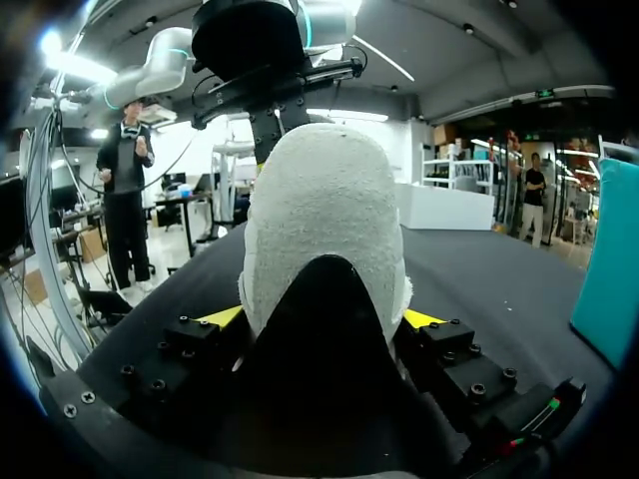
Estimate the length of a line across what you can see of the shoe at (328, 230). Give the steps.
Actual size ~ 5.9 cm
Endpoints: (246, 227), (402, 234)
Size in the image = sqrt((402 - 246)**2 + (234 - 227)**2) = 156 px
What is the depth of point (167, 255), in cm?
219.5
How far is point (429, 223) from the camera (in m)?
0.450
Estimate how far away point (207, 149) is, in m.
4.198
